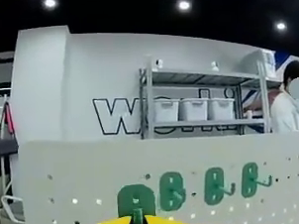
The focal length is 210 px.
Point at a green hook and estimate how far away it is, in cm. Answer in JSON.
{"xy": [135, 201], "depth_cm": 12.5}
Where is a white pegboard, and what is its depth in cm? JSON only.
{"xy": [287, 203], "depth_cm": 22.8}
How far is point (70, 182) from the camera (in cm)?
20.4
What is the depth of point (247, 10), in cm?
253.5
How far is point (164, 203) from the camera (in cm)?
21.1
